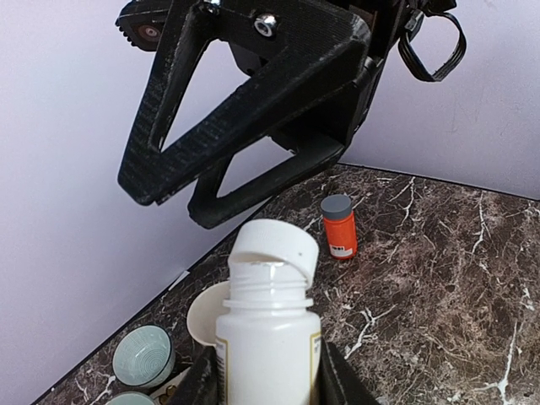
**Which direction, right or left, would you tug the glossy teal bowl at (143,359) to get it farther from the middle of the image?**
left

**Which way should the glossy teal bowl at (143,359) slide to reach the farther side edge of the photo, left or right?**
right

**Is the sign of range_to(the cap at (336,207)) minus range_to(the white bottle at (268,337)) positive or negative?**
positive

